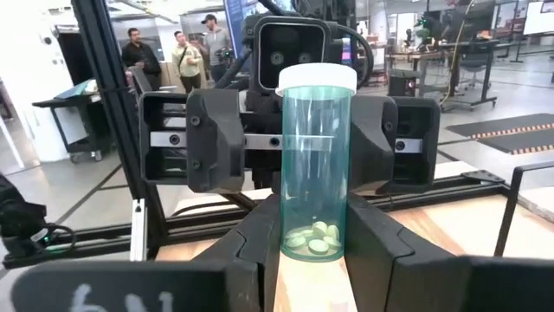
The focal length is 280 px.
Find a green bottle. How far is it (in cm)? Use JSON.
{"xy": [316, 165], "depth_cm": 9.0}
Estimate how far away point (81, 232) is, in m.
0.583
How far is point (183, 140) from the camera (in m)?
0.170
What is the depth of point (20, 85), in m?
3.244
